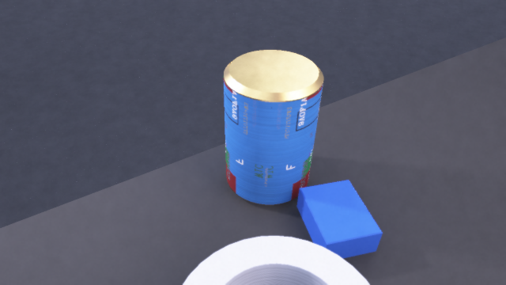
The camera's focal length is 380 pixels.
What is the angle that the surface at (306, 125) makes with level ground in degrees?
90°.
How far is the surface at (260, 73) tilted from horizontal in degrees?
0°.
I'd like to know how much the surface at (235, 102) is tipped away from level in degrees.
90°.
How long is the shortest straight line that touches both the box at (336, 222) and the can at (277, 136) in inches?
0.2 in.
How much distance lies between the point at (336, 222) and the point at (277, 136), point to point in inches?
3.0 in.
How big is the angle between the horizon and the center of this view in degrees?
39°.
